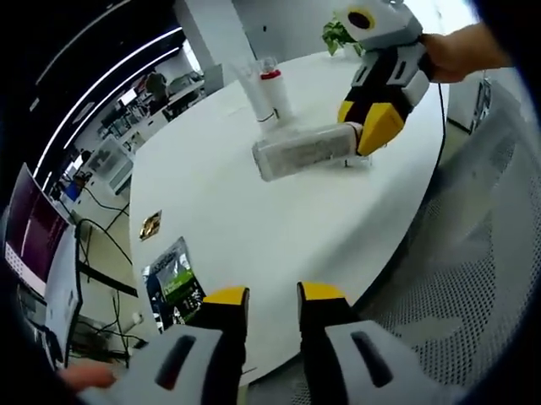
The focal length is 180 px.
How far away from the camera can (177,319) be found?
7.21 inches

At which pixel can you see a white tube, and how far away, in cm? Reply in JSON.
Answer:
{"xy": [254, 89], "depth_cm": 30.7}

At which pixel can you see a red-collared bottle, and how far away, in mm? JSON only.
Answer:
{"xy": [274, 91], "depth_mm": 327}

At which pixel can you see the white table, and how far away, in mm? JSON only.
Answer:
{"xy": [245, 219], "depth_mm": 258}

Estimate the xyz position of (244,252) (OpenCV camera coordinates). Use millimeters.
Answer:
(-38, 66, 226)

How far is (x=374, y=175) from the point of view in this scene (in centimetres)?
23.8

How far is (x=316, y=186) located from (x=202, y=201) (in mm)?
204

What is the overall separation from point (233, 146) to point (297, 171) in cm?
31.2

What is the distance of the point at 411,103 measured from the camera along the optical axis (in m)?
0.09

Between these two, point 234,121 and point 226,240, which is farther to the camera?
point 234,121

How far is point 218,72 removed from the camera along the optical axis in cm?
160.0

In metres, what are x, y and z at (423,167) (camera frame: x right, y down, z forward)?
(0.251, -0.059, 0.215)

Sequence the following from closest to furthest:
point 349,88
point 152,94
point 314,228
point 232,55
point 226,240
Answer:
point 314,228
point 226,240
point 349,88
point 232,55
point 152,94

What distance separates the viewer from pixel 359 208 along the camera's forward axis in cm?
21.5

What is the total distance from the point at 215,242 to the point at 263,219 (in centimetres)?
7.8

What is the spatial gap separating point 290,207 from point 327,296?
0.559 feet

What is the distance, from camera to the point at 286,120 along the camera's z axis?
0.39 meters

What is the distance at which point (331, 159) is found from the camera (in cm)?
12.8

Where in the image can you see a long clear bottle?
[307, 150]

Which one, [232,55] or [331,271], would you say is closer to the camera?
[331,271]

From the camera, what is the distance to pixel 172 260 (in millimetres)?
249
